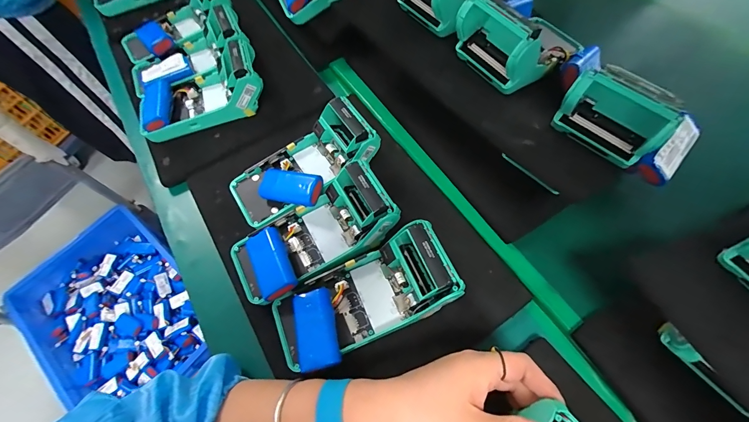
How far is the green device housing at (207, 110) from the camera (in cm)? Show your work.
Edges: (139, 117), (262, 81)
True size ≈ 16.8 cm
Apparent size = √((262 - 139)² + (117 - 81)²) = 128 px
Focal length ≈ 330 px
Depth = focal length × true size / apparent size = 330 × 16.8 / 128 = 43.3 cm
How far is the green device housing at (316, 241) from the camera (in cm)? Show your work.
Edges: (244, 288), (384, 189)
True size ≈ 17.3 cm
Apparent size = √((384 - 244)² + (288 - 189)²) = 171 px
Depth = focal length × true size / apparent size = 330 × 17.3 / 171 = 33.4 cm
